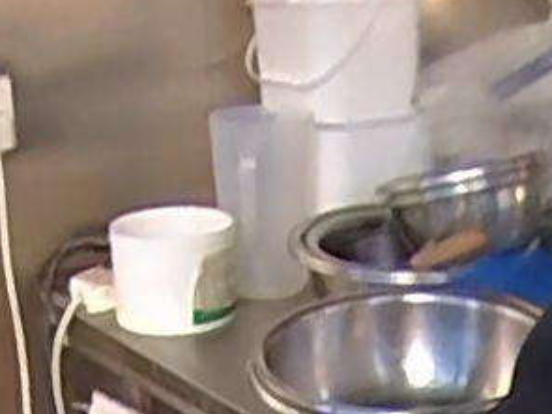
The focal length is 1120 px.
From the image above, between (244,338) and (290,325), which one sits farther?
(244,338)

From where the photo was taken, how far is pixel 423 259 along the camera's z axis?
4.038 feet

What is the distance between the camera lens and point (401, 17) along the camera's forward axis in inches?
61.61

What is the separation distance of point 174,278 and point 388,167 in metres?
0.39

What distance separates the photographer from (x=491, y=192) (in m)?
1.24

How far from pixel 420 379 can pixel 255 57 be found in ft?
2.36

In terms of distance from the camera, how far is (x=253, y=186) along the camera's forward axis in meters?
1.42

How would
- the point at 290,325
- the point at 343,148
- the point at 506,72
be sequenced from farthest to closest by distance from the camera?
the point at 506,72, the point at 343,148, the point at 290,325

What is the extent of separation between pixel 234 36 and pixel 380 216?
0.49 metres

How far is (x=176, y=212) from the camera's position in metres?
1.37

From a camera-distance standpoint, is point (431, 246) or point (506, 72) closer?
point (431, 246)

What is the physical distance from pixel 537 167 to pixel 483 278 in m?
0.15

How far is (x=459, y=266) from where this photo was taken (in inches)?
47.90

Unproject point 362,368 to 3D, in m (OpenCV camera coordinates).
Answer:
(0.083, 0.156, 1.083)

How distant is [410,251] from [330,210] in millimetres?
239

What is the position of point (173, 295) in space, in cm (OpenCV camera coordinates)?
(-12.2, 10.5, 134.9)

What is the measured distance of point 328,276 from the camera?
49.68 inches

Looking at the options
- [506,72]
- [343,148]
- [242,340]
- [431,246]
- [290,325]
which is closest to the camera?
[290,325]

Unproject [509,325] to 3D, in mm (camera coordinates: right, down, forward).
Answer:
(219, 110, 1040)

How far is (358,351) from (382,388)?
0.04 m

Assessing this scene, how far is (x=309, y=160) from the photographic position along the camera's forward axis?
1472 millimetres

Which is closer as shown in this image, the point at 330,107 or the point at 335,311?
the point at 335,311

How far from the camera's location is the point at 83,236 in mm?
1569
